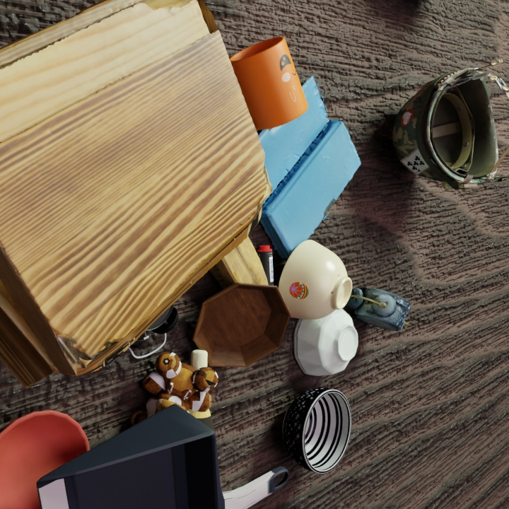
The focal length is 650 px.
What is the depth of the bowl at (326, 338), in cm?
99.3
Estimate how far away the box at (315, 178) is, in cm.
94.9
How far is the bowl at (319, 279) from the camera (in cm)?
93.1
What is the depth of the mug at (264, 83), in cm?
87.0
